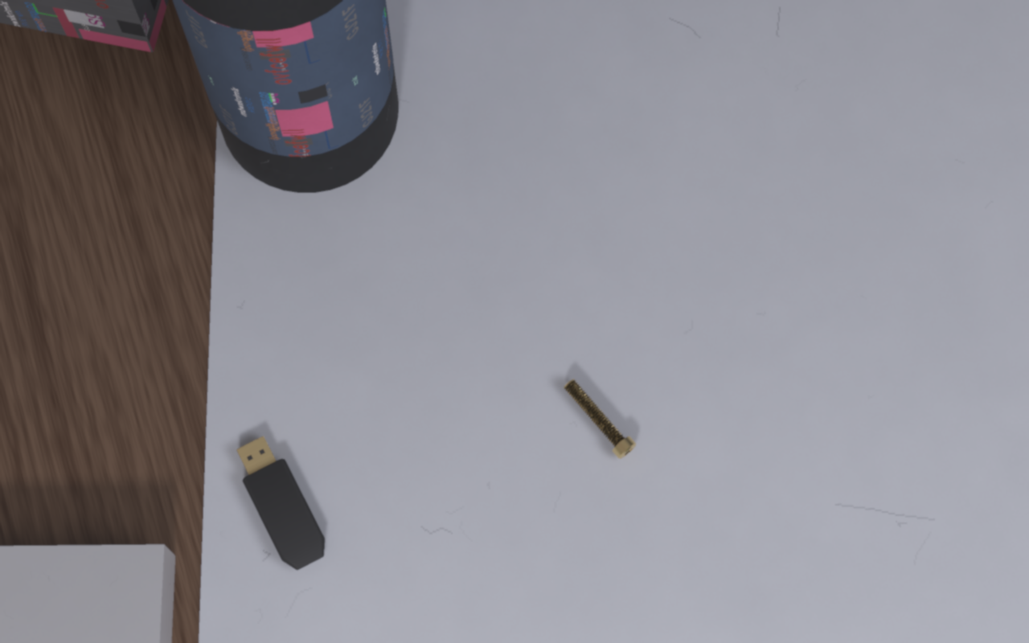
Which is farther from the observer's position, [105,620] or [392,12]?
[392,12]

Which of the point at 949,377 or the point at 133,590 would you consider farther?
the point at 949,377

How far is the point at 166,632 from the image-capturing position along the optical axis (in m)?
0.69

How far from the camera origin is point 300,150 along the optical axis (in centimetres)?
71.3

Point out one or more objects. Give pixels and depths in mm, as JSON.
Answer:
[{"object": "bolt", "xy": [600, 420], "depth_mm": 721}]

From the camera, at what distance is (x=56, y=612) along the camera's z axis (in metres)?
0.68

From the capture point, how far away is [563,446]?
2.380 ft

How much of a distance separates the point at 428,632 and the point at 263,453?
96mm

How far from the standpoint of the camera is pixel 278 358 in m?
0.73

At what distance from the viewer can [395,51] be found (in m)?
0.78

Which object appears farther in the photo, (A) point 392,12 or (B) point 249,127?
(A) point 392,12

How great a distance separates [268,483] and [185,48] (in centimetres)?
19.7

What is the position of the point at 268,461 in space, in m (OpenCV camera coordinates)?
(-0.097, 0.055, 0.716)

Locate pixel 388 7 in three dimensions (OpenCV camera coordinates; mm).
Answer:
(-54, -135, 783)

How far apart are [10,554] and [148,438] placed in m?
0.07

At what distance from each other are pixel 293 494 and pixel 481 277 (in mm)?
118

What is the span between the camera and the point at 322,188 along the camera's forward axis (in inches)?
29.67

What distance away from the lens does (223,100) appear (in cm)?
68.9
